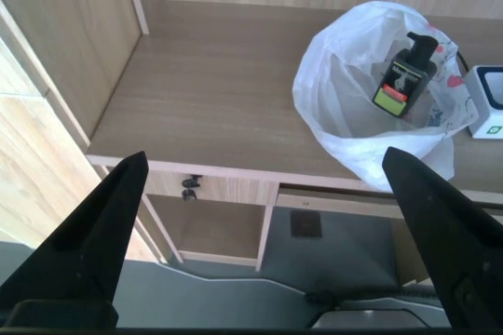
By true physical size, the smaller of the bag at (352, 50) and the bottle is the bottle.
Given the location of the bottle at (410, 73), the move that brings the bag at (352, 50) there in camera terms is 4.9cm to the right, 7.3cm down and 9.8cm back.
